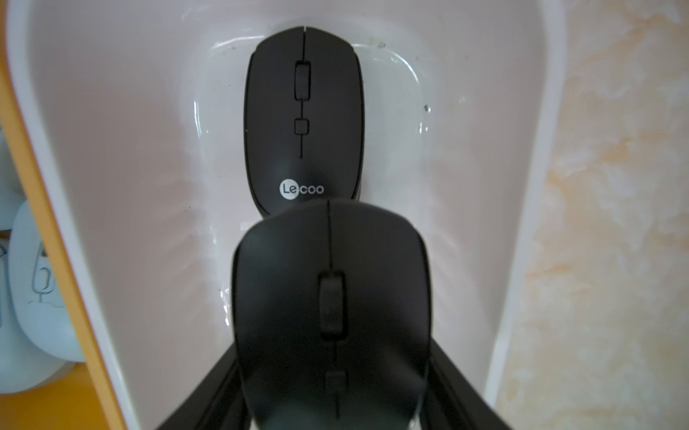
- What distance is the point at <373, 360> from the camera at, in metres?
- The depth is 0.061 m.
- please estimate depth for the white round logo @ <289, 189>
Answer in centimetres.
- About 11.4 cm.
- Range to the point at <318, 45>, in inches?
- 4.2 in from the camera.
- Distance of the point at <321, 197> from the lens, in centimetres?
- Somewhere near 11.5 cm.
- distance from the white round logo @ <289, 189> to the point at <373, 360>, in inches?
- Straight line: 3.0 in.
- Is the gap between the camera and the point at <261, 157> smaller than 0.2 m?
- yes
